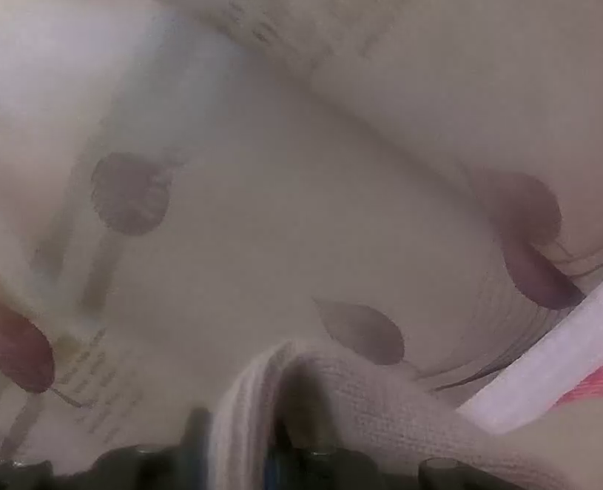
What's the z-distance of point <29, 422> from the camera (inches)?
24.0 in.

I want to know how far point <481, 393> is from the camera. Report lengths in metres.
0.420 m.

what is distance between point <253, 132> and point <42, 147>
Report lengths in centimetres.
20.6 cm.

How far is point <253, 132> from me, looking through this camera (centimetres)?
41.1 cm.

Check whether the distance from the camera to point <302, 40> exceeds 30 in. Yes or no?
No.

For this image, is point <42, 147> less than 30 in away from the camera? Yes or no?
Yes.

